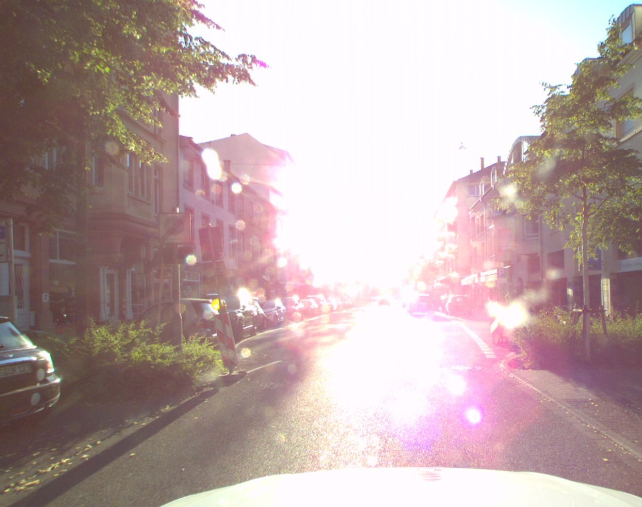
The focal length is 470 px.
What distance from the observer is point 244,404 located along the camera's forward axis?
7.07m

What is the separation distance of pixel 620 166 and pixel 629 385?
399 cm

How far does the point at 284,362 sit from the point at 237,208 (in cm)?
2535

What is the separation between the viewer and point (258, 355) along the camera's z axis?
12879 millimetres

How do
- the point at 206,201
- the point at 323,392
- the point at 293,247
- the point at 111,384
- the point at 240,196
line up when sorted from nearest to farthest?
the point at 323,392, the point at 111,384, the point at 206,201, the point at 240,196, the point at 293,247

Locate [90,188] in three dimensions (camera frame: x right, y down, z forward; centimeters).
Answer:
(-401, -110, 933)

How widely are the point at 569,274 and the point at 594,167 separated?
16.9m

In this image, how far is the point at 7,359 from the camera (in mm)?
5680

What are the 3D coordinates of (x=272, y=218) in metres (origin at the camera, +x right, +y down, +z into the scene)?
(-4.14, -3.13, 45.81)

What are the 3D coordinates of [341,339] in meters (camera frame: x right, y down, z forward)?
(0.79, 2.97, 16.29)

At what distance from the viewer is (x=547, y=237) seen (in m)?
26.1

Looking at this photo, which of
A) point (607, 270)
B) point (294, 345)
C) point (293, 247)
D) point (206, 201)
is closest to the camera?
point (294, 345)

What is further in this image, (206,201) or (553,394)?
(206,201)

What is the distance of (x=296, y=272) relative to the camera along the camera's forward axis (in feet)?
182

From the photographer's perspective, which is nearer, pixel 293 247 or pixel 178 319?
pixel 178 319

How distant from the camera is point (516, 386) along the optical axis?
717cm

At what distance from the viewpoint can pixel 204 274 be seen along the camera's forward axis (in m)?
29.1

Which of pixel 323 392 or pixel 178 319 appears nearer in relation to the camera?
pixel 323 392

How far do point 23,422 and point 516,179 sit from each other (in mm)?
8387

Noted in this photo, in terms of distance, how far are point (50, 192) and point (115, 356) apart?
316 cm

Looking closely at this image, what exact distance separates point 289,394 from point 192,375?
200 centimetres

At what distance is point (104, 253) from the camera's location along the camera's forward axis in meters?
18.3

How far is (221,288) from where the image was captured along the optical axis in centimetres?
3237
